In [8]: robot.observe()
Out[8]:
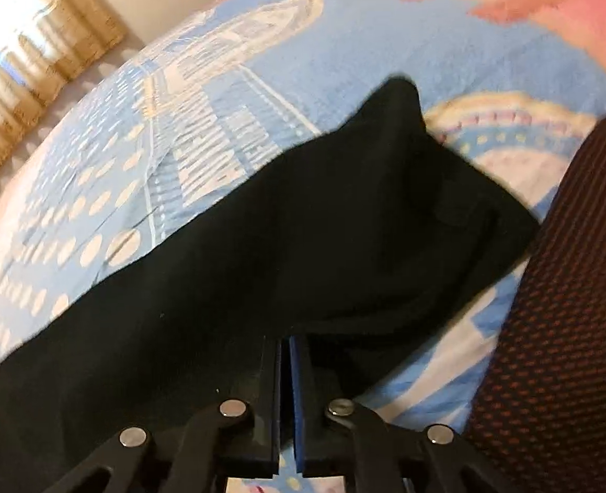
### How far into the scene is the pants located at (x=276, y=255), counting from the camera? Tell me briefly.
Roughly 0.13 meters.

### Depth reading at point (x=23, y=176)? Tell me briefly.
Roughly 0.75 meters.

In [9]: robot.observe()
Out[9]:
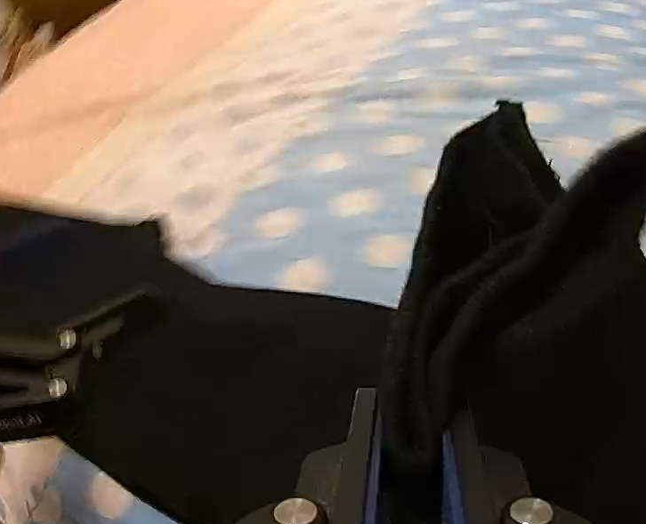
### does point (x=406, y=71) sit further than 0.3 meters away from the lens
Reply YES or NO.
YES

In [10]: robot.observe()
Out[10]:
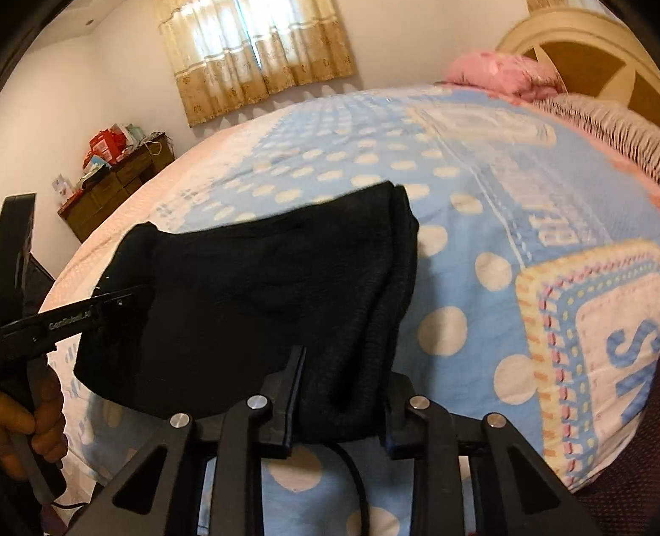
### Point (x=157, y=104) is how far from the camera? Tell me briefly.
It's about 1.71 meters away.

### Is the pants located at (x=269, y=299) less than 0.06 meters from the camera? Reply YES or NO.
NO

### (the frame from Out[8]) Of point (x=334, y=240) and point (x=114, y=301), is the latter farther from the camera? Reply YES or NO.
YES

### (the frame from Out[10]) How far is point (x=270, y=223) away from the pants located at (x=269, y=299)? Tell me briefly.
Just about 0.06 meters.

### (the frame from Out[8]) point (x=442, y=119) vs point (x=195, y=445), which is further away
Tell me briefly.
Point (x=442, y=119) lies farther out.

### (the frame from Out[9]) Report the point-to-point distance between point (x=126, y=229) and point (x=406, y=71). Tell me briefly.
Looks like 0.28 meters.

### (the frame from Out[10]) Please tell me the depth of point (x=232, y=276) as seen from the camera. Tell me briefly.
Estimated at 0.16 meters.

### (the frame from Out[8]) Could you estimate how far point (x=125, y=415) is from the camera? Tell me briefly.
Roughly 0.12 meters from the viewpoint.

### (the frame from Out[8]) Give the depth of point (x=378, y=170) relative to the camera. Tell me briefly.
Estimated at 0.13 meters.

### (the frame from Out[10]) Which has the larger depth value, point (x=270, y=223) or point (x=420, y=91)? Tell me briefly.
Point (x=420, y=91) is the more distant one.

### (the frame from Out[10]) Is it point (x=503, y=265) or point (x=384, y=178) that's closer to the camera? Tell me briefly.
Point (x=503, y=265) is closer.

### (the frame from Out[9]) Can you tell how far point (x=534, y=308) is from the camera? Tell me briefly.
Close to 0.12 meters.

